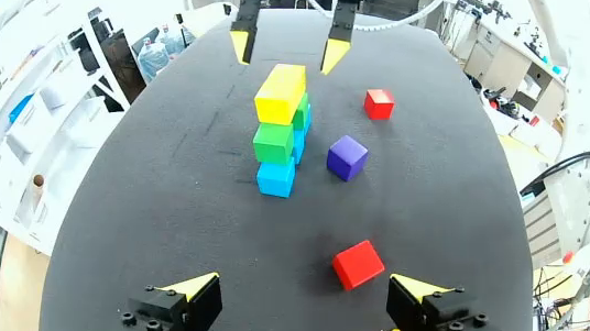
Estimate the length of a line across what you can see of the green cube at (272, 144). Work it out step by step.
True span ≈ 3.6 cm
Edge pixels: (272, 162), (274, 124)
Span in the image = √((274 - 272)² + (162 - 124)²) = 38 px
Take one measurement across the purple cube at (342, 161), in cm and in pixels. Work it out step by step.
True span ≈ 4.1 cm
Edge pixels: (334, 173), (358, 143)
Span in the image = √((358 - 334)² + (173 - 143)²) = 38 px
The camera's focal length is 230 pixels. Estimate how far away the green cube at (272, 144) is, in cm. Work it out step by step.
Distance = focal length × true span / span in the image = 230 × 3.6 / 38 = 21.8 cm
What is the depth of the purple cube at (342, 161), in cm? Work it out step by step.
Distance = focal length × true span / span in the image = 230 × 4.1 / 38 = 24.8 cm
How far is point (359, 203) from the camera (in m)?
0.233
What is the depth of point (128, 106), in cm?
124.5
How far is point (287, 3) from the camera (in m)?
1.421
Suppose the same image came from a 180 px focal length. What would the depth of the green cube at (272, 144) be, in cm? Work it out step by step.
Distance = focal length × true span / span in the image = 180 × 3.6 / 38 = 17.1 cm
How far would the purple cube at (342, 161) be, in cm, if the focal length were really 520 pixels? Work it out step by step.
Distance = focal length × true span / span in the image = 520 × 4.1 / 38 = 56.1 cm
